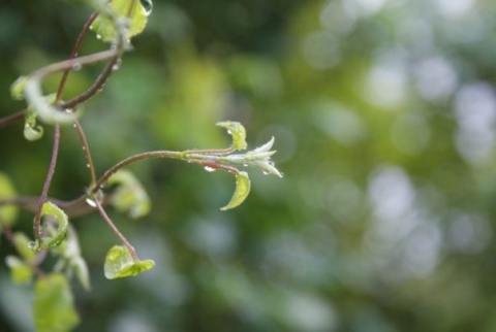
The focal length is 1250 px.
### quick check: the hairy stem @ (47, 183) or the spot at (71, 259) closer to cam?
The closer one is the hairy stem @ (47, 183).

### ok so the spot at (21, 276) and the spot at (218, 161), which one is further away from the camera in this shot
The spot at (21, 276) is the more distant one.

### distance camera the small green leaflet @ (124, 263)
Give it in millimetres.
About 394 mm.

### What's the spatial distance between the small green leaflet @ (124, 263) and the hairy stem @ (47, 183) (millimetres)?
43 mm or so.

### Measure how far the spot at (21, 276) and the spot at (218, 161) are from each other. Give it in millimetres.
About 176 mm.

